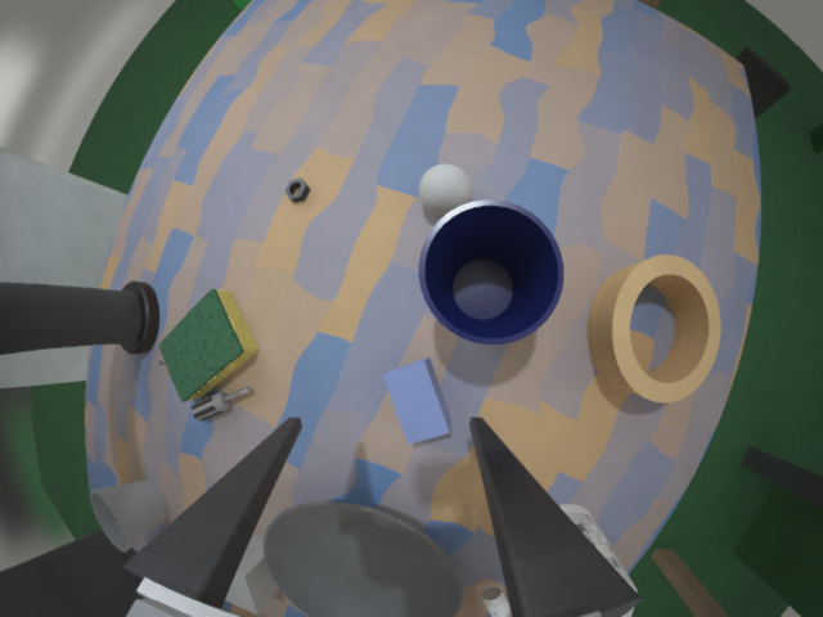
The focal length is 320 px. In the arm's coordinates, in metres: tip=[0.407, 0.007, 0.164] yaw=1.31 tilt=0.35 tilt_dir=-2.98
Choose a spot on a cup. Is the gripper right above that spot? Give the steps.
Cup: at (491, 271)
Where the gripper would land: (412, 390)
Gap right in the picture ≈ 0.058 m
Gap up in the picture ≈ 0.084 m
Picture right, in the arm's axes = (cos(yaw), sin(yaw)) = (cos(1.31), sin(1.31)) = (0.258, 0.966)
Picture up, in the arm's axes = (-sin(yaw), cos(yaw)) = (-0.966, 0.258)
Move = gap right * picture right + gap up * picture up = 0.058 * (0.258, 0.966) + 0.084 * (-0.966, 0.258) = (-0.066, 0.078) m
Goal = tip + move = (0.407, 0.007) + (-0.066, 0.078) = (0.341, 0.085) m
Distance to move = sqrt((-0.066)^2 + 0.078^2) = 0.102 m
Lined up (within 0.02 m)? 0.102 >= 0.02, so no
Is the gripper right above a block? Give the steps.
Block: at (418, 400)
Where the gripper would land: (412, 390)
Gap right in the picture ≈ 0.004 m
Gap up in the picture ≈ -0.007 m
Picture right, in the arm's axes = (cos(yaw), sin(yaw)) = (cos(1.31), sin(1.31)) = (0.258, 0.966)
Picture up, in the arm's axes = (-sin(yaw), cos(yaw)) = (-0.966, 0.258)
Move = gap right * picture right + gap up * picture up = 0.004 * (0.258, 0.966) + (-0.007) * (-0.966, 0.258) = (0.008, 0.002) m
Goal = tip + move = (0.407, 0.007) + (0.008, 0.002) = (0.415, 0.009) m
Distance to move = sqrt(0.008^2 + 0.002^2) = 0.008 m
Lined up (within 0.02 m)? 0.008 < 0.02, so yes
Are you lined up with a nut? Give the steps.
Nut: at (295, 187)
Where the gripper would land: (412, 390)
Gap right in the picture ≈ -0.110 m
Gap up in the picture ≈ 0.173 m
Picture right, in the arm's axes = (cos(yaw), sin(yaw)) = (cos(1.31), sin(1.31)) = (0.258, 0.966)
Picture up, in the arm's axes = (-sin(yaw), cos(yaw)) = (-0.966, 0.258)
Move = gap right * picture right + gap up * picture up = -0.110 * (0.258, 0.966) + 0.173 * (-0.966, 0.258) = (-0.195, -0.062) m
Goal = tip + move = (0.407, 0.007) + (-0.195, -0.062) = (0.212, -0.055) m
Distance to move = sqrt((-0.195)^2 + (-0.062)^2) = 0.205 m
Lined up (within 0.02 m)? 0.205 >= 0.02, so no
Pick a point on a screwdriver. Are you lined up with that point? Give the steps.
Screwdriver: at (215, 404)
Where the gripper would land: (412, 390)
Gap right in the picture ≈ -0.191 m
Gap up in the picture ≈ -0.028 m
Picture right, in the arm's axes = (cos(yaw), sin(yaw)) = (cos(1.31), sin(1.31)) = (0.258, 0.966)
Picture up, in the arm's axes = (-sin(yaw), cos(yaw)) = (-0.966, 0.258)
Move = gap right * picture right + gap up * picture up = -0.191 * (0.258, 0.966) + (-0.028) * (-0.966, 0.258) = (-0.022, -0.192) m
Goal = tip + move = (0.407, 0.007) + (-0.022, -0.192) = (0.385, -0.185) m
Distance to move = sqrt((-0.022)^2 + (-0.192)^2) = 0.193 m
Lined up (within 0.02 m)? 0.193 >= 0.02, so no
